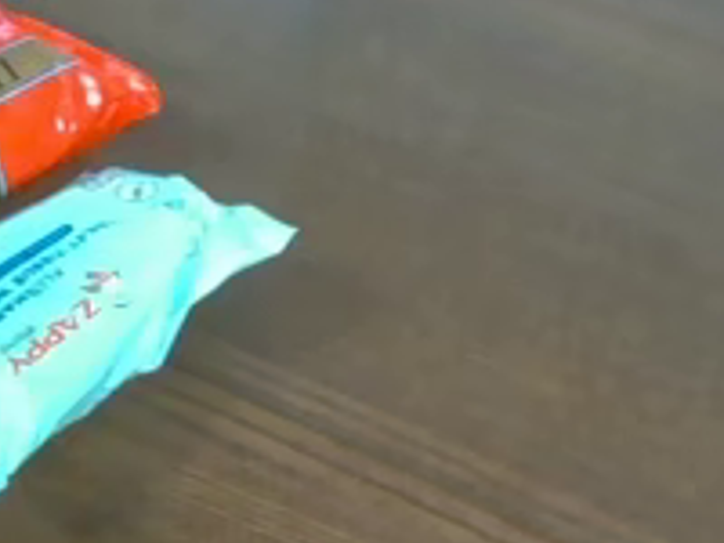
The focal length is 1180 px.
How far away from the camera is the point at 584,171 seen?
474mm

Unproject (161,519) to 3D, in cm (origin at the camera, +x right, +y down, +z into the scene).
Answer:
(-5.6, 6.9, 32.0)

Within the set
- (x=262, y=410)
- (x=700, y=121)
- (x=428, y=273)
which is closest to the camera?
(x=262, y=410)

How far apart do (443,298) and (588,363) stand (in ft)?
0.174

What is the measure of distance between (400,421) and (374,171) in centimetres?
12.2

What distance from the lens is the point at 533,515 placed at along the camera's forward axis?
346 millimetres

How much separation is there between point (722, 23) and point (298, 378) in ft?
1.045

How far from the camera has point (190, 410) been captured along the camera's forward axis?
35.1 centimetres

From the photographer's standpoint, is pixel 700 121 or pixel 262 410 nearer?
pixel 262 410

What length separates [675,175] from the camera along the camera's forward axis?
1.584ft

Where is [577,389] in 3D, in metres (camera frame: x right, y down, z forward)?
(0.069, 0.039, 0.387)

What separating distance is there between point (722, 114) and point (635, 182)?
0.242 ft

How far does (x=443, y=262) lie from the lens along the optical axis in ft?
1.379

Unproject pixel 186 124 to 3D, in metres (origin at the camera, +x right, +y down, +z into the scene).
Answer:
(-0.067, -0.055, 0.452)

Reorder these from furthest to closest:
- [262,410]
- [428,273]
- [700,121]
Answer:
[700,121] > [428,273] > [262,410]

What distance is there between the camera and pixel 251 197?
429 mm

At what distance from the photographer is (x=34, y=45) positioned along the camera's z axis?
1.305 ft

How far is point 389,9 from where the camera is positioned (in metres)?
0.538

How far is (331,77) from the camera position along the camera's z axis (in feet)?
1.610

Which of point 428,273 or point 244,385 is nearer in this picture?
point 244,385

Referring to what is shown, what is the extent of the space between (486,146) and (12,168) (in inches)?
7.39

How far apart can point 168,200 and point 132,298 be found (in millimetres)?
40
